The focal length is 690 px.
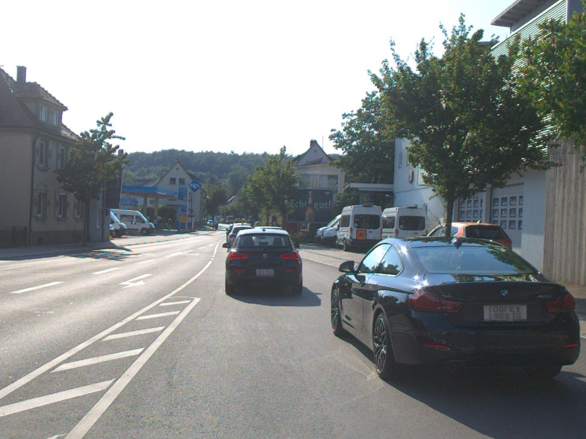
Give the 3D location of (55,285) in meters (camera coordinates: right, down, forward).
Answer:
(-5.91, 1.55, 17.03)

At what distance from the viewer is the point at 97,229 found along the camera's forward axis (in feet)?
168

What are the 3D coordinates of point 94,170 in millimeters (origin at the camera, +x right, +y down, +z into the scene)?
(-11691, -2770, 40410)

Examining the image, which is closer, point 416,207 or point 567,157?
point 567,157

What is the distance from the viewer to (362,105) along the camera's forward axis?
195 feet

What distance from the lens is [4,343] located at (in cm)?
867

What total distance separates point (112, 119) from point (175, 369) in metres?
37.1

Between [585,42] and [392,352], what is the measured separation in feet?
22.6

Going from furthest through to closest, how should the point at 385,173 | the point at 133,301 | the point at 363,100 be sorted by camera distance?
the point at 363,100, the point at 385,173, the point at 133,301

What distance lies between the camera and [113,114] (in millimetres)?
42037

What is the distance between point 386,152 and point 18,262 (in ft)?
110

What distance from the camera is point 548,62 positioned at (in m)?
12.3

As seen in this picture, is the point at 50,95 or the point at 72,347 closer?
the point at 72,347

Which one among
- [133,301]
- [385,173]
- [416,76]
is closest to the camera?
[133,301]

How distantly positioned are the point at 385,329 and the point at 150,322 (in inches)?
195

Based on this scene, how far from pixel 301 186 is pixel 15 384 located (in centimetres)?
5087

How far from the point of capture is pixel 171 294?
1543 cm

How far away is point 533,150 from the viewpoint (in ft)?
58.7

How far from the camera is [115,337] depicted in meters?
9.25

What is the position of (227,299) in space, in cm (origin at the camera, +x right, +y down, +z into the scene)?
(-140, 162, 1474)

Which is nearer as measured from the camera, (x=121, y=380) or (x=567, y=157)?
(x=121, y=380)

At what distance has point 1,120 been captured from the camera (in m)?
40.2

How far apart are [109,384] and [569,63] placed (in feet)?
28.1
